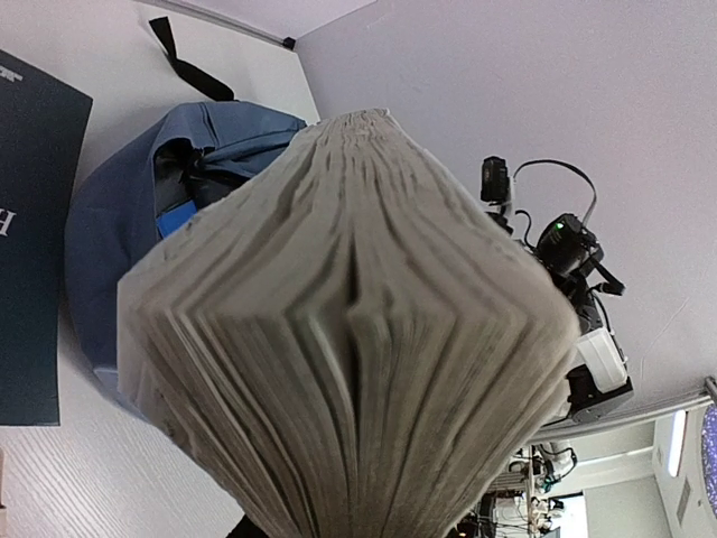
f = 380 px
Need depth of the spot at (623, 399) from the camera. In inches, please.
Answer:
Approximately 19.3 inches.
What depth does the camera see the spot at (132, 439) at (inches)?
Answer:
Approximately 10.5 inches.
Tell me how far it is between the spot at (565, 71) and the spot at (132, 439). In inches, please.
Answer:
Approximately 33.5 inches.
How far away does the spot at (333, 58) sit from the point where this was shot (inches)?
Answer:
Approximately 29.4 inches.
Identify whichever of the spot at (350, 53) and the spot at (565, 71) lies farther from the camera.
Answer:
The spot at (350, 53).
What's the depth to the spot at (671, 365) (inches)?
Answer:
Approximately 24.7 inches.
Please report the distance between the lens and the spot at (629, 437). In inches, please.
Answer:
Approximately 164.8 inches.
